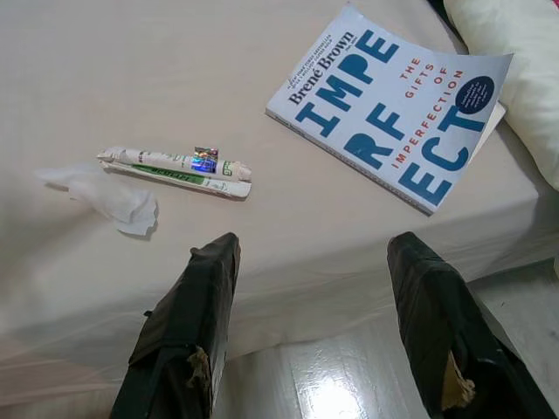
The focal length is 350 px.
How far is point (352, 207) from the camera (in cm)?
32.5
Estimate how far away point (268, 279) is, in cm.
32.1
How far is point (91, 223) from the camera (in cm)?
31.7
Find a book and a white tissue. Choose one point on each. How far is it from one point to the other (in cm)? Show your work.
Book: pixel (400, 109), depth: about 34.0 cm
White tissue: pixel (127, 205), depth: about 32.3 cm
Offset in the image plane: about 27.4 cm
Depth offset = 34.0 - 32.3 = 1.7 cm
Straight-line distance = sqrt(offset in the image plane^2 + depth offset^2) = sqrt(27.4^2 + 1.7^2) = 27.5 cm
